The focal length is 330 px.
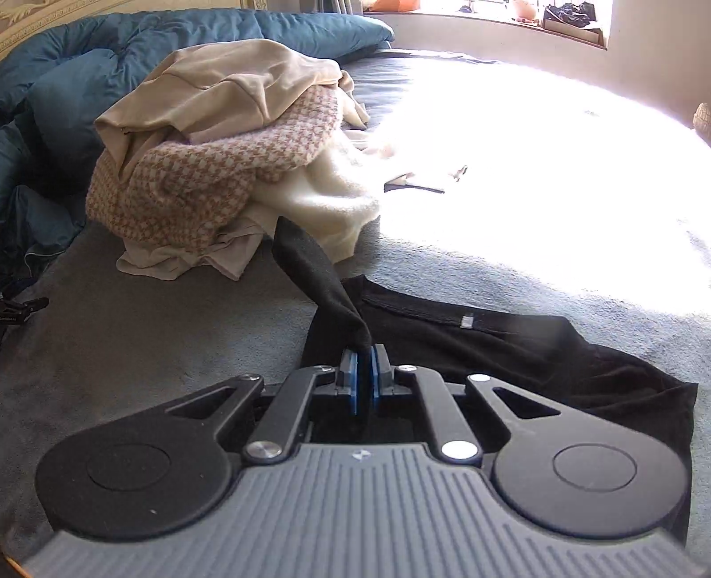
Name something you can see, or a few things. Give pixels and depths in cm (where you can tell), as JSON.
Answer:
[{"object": "bright window sill", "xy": [533, 26]}, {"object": "blue quilt", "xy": [111, 58]}, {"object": "grey bed cover", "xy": [147, 342], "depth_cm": 28.0}, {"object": "black garment", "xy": [510, 351], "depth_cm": 23.8}]

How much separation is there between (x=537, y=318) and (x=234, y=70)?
0.436 meters

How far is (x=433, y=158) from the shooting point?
0.434 m

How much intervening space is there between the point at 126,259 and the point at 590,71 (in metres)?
1.934

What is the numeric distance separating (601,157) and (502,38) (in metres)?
1.326

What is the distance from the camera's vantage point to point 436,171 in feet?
1.349

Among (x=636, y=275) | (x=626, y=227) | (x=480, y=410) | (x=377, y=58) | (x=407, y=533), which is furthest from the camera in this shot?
(x=377, y=58)

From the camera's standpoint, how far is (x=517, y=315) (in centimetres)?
26.0

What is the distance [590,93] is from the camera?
70.5 cm

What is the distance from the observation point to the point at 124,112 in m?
0.311

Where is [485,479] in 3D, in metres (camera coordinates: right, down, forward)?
(0.022, 0.036, 0.048)

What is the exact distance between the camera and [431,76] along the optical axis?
73.9cm

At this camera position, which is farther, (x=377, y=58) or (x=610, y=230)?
(x=377, y=58)

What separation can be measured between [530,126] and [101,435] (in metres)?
0.668

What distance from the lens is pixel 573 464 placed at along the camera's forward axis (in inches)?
1.80

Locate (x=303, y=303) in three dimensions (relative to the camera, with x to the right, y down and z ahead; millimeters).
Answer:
(-52, 25, 298)

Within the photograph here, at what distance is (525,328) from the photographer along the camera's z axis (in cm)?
24.9

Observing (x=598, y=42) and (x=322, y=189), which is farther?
(x=598, y=42)
